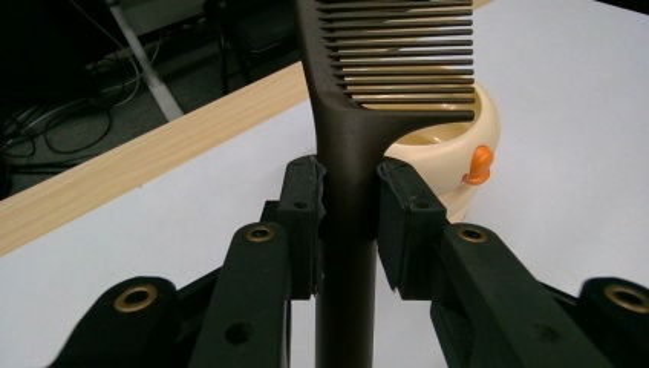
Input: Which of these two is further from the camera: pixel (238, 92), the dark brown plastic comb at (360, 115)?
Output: pixel (238, 92)
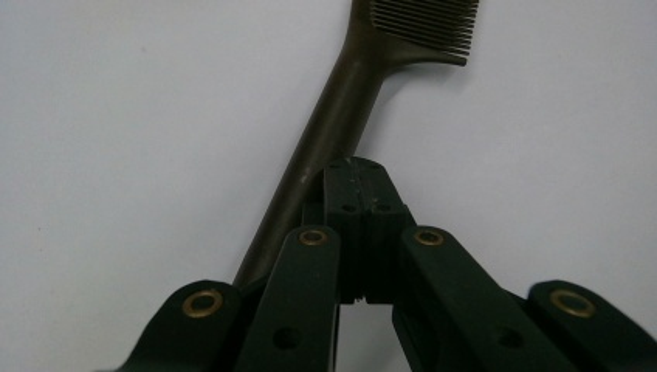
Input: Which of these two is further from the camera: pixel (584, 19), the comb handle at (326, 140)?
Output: pixel (584, 19)
